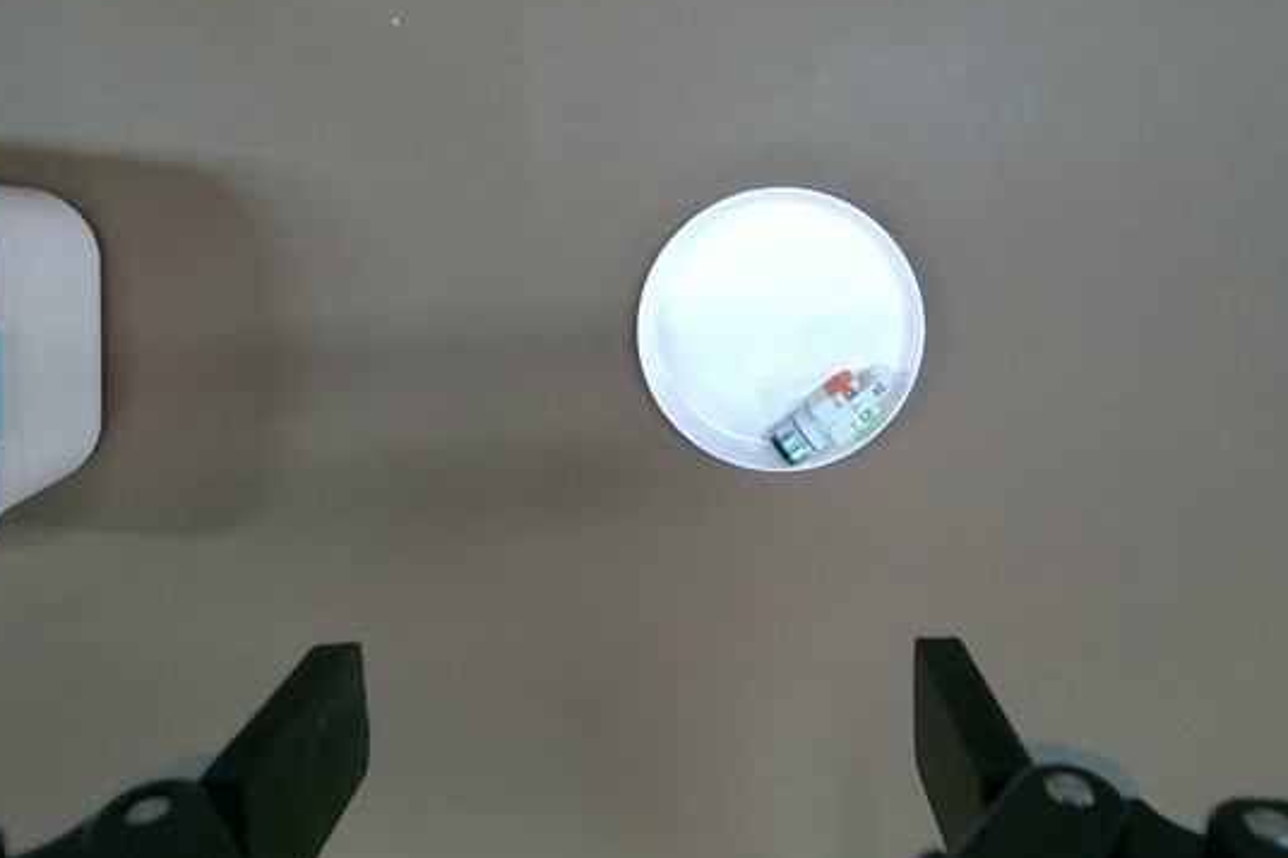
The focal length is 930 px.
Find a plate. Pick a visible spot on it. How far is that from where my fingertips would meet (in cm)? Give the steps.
Where the fingertips would meet: pixel (641, 657), depth ≈ 16.4 cm
Plate: pixel (779, 292), depth ≈ 60.7 cm
Forward = object depth - fingertip depth = 60.7 - 16.4 = 44.3 cm
Right of the fingertips ≈ 6.1 cm
Down from the fingertips ≈ -7.7 cm
Straight-line distance = √(forward² + right² + down²) = √(44.3² + 6.1² + (-7.7)²) = 45.4 cm
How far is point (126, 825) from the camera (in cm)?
10.0
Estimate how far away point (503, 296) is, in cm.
61.6
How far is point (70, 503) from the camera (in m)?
0.641
